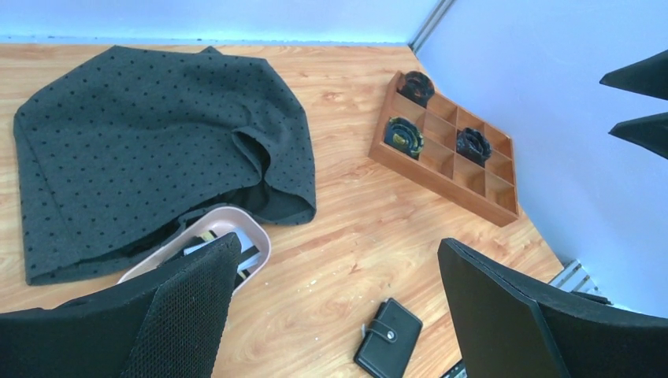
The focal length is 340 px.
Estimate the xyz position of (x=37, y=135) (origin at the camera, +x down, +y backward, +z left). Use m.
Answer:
(-0.074, -0.432, 0.389)

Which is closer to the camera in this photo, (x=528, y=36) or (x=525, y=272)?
(x=525, y=272)

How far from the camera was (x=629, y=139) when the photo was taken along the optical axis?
0.322m

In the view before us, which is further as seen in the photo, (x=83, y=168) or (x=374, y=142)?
(x=374, y=142)

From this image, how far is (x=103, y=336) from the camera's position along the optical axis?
0.063 meters

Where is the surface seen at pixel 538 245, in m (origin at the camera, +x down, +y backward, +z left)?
(0.122, -0.778, -0.457)

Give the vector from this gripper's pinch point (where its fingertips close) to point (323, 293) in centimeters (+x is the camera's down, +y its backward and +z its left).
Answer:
(13.2, -35.7, 2.4)

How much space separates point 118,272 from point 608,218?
0.927 m

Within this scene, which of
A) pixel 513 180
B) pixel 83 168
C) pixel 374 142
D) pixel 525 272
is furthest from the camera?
pixel 513 180

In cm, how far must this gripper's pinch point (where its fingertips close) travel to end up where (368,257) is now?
43.3

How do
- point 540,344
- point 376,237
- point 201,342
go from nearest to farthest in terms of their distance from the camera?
point 540,344 < point 201,342 < point 376,237

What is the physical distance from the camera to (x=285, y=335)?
1.494ft

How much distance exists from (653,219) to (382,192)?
22.04 inches

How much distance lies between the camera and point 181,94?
0.480 metres

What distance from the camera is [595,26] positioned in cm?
68.2

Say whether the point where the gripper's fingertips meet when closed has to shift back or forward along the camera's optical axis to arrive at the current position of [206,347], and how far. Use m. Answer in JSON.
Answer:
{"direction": "back", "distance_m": 0.037}

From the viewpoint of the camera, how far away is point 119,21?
556mm

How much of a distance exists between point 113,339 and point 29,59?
627 mm

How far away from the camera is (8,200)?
396 mm

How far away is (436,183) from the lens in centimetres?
69.4

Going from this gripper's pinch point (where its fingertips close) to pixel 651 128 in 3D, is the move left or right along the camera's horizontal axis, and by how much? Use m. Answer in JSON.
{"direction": "right", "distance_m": 0.287}

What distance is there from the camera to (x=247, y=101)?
580mm

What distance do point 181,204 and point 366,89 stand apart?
507 mm

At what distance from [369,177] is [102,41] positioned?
1.694 ft

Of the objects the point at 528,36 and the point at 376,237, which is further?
the point at 528,36

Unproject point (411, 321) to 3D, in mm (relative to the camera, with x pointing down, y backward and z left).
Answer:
(197, -517, -109)

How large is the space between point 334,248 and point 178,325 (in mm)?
464
